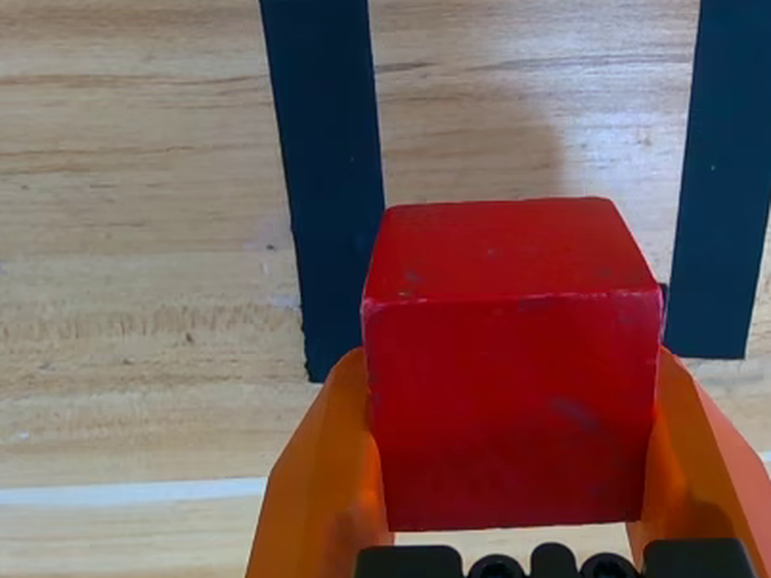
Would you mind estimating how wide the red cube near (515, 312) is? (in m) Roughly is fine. around 0.04 m
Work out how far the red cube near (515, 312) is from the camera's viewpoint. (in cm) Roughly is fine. around 10 cm
